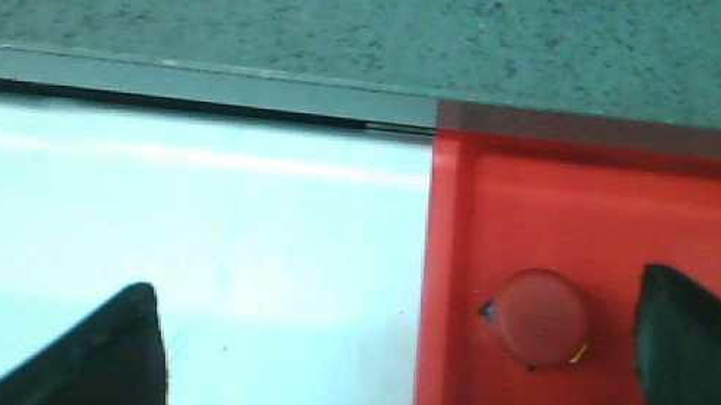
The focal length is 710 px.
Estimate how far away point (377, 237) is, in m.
0.37
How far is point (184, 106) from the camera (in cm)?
38.8
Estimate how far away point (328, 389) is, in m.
0.35
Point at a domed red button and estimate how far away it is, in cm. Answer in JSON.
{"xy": [537, 314], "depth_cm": 28.0}
